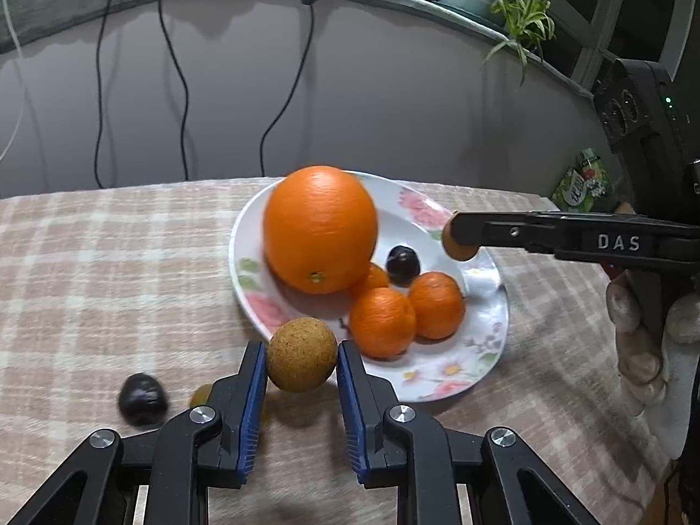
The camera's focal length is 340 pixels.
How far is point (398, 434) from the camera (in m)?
0.072
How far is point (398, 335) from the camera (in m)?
0.161
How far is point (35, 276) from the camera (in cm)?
17.2
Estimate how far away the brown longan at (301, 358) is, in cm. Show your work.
Actual size ≈ 2.7 cm
Opposite edges: (301, 317), (301, 391)
Apparent size = 391 - 317 = 74 px
Depth = focal length · actual size / apparent size = 340 · 2.7 / 74 = 12.4 cm
